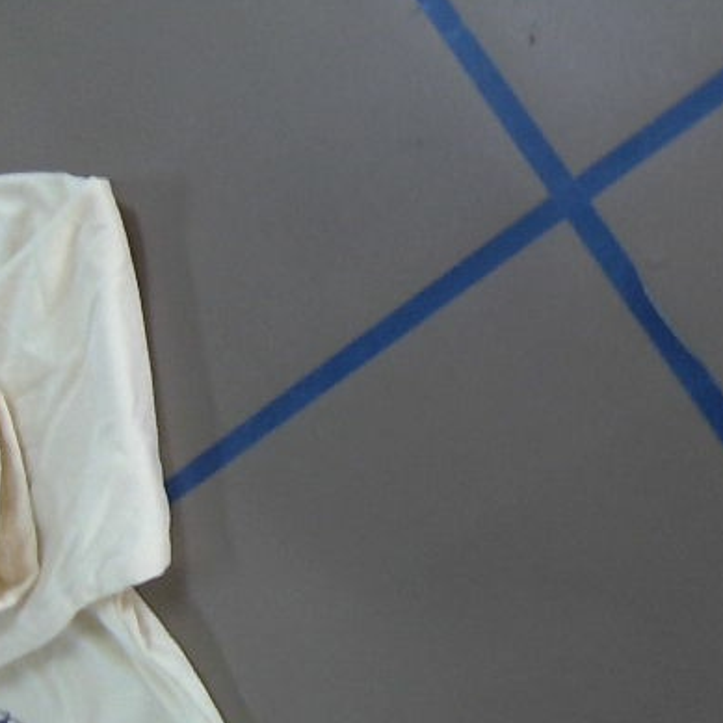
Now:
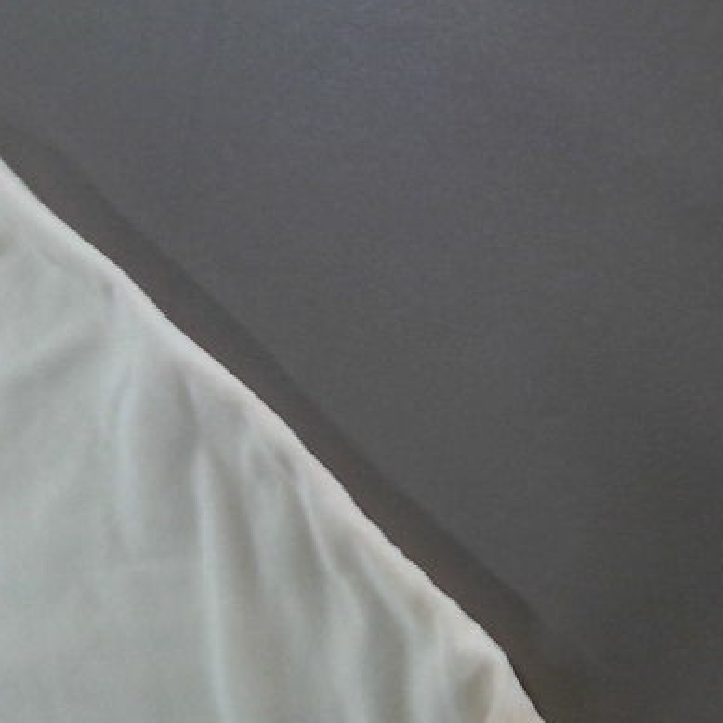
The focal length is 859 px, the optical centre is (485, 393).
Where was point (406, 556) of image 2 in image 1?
out of view
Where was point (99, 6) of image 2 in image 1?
out of view
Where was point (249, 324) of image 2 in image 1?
out of view
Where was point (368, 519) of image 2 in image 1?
out of view
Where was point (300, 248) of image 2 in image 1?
out of view
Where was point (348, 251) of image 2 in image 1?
out of view
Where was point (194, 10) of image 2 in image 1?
out of view
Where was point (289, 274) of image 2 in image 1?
out of view
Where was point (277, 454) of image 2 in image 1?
out of view
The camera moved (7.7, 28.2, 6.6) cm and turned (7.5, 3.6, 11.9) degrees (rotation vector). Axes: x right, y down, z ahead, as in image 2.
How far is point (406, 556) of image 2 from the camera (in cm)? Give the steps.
Same point in image 1: out of view, so can't triangulate
Estimated depth ≈ 18.2 cm
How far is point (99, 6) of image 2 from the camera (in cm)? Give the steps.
Same point in image 1: out of view, so can't triangulate
Estimated depth ≈ 22.1 cm
